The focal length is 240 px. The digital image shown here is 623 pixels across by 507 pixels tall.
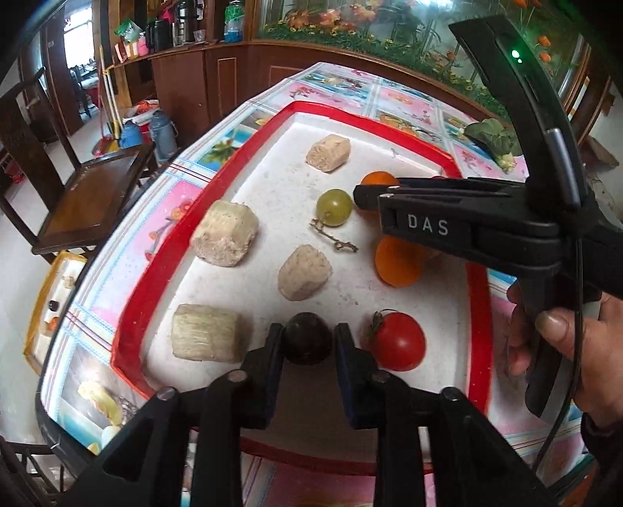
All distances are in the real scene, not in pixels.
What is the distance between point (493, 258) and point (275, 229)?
0.437ft

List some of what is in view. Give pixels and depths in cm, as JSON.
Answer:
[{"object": "red-rimmed white tray", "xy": [164, 250], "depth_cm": 11.5}, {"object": "dark plum", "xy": [307, 337], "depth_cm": 10.6}, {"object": "red tomato", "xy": [398, 340], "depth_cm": 10.8}]

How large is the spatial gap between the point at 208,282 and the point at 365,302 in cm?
9.7

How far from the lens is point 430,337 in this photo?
5.47 inches

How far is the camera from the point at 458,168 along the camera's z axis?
0.21 metres

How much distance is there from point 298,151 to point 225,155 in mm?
70

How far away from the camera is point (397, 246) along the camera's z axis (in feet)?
0.44

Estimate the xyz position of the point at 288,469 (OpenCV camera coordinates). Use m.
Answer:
(-0.010, 0.105, 0.092)

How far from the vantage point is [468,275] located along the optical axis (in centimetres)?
15.5

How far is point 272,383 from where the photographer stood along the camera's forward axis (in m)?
0.08

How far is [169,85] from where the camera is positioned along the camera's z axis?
922 mm

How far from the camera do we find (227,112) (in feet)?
0.74

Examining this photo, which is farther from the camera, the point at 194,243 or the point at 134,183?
the point at 134,183

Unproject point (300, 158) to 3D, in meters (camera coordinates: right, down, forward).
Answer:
(-0.007, -0.104, 0.209)

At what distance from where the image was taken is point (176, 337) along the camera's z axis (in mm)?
97

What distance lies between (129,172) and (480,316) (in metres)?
0.83

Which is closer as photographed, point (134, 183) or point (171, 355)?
point (171, 355)
